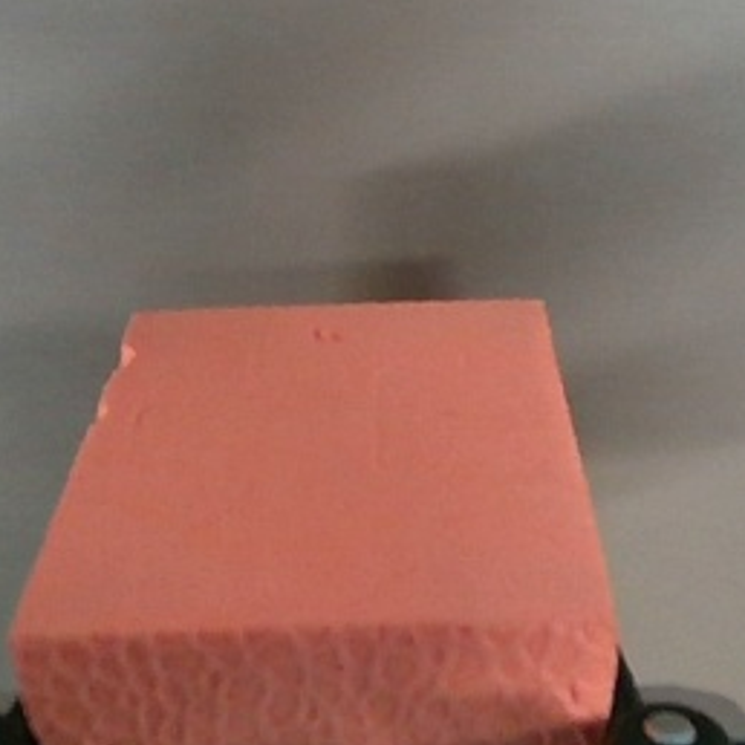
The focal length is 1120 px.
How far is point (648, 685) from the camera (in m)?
0.237
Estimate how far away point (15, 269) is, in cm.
20.3
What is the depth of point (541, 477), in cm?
12.6
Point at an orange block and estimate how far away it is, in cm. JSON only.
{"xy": [313, 639], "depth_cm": 10.8}
